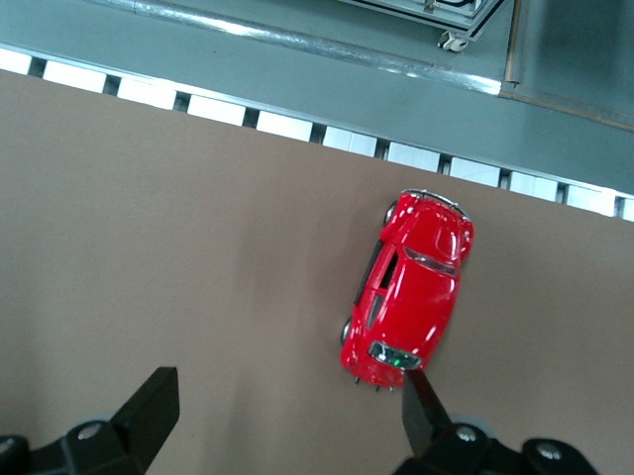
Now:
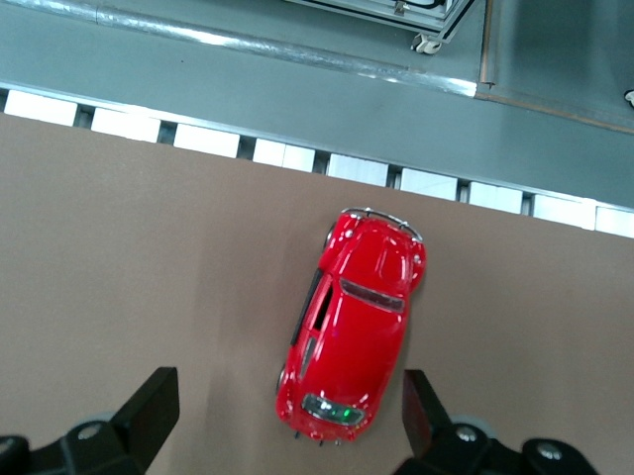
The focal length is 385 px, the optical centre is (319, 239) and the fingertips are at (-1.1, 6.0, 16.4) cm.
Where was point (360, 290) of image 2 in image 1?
[420, 257]
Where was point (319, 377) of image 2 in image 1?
[384, 328]
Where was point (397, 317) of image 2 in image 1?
[451, 281]
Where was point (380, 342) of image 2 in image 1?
[438, 300]
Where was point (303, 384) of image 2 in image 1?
[369, 334]
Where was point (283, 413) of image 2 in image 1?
[349, 360]
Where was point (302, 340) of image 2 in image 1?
[367, 299]
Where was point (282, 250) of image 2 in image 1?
[348, 224]
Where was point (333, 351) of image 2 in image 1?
[398, 306]
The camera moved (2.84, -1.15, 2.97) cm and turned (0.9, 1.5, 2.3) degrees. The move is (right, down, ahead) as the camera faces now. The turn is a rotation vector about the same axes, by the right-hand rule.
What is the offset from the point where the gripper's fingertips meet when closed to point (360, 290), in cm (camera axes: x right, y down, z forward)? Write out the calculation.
Same point in image 1: (420, 257)
Lens distortion: small
Without the rotation = (420, 257) rotated by (-0.9, -1.5, -2.3) degrees = (410, 259)
Parallax in x = 410 − 360 = 50 px
Pixels from centre = 410 − 319 = 91 px
Depth = (focal length × move right − pixels from centre × move ahead) ÷ parallax = (385 × 2.84 − 91 × 2.97) ÷ 50 = (1093.4 − 270.27) ÷ 50 = 823.13 ÷ 50 = 16.5 cm
Right of the camera = (x − centre x) × depth ÷ focal length = (360 − 319) × 16.5 ÷ 385 = 1.8 cm
Down from the camera = (y − centre y) × depth ÷ focal length = (290 − 239) × 16.5 ÷ 385 = 2.2 cm
From the fingertips = (right, down, depth) − fingertips = (1.8, 2.2, 16.5) − (-1.1, 6.0, 16.4) = (2.9, -3.8, 0.1) cm
Between the fingers? no
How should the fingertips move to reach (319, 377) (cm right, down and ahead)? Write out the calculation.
Same point in image 1: (384, 328)
Lens distortion: small
Without the rotation = (384, 328) rotated by (-0.9, -1.5, -2.3) degrees = (378, 332)
Parallax in x = 378 − 319 = 59 px
Pixels from centre = 378 − 319 = 59 px
Depth = (focal length × move right − pixels from centre × move ahead) ÷ parallax = (385 × 2.84 − 59 × 2.97) ÷ 59 = (1093.4 − 175.23) ÷ 59 = 918.17 ÷ 59 = 15.6 cm
Right of the camera = (x − centre x) × depth ÷ focal length = (319 − 319) × 15.6 ÷ 385 = 0.0 cm
Down from the camera = (y − centre y) × depth ÷ focal length = (377 − 239) × 15.6 ÷ 385 = 5.6 cm
From the fingertips = (right, down, depth) − fingertips = (0.0, 5.6, 15.6) − (-1.1, 6.0, 16.4) = (1.1, -0.4, -0.8) cm
Between the fingers? yes
